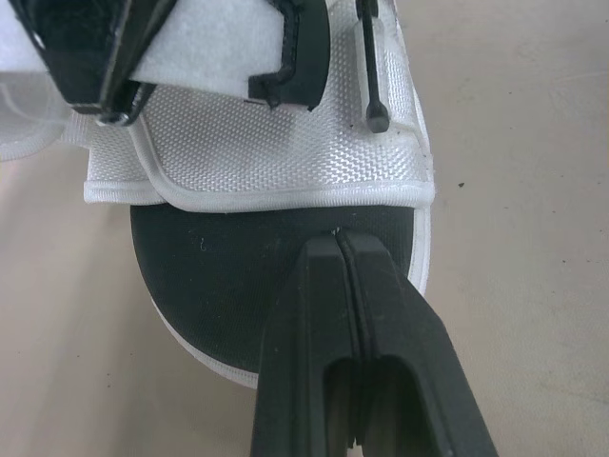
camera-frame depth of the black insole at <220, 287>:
4.1 in
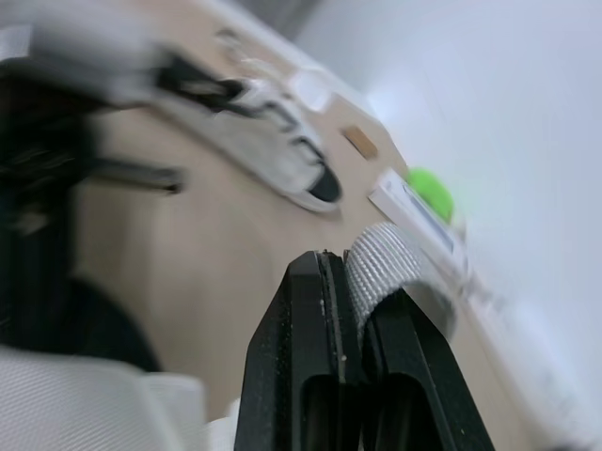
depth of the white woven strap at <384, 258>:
2.9 in
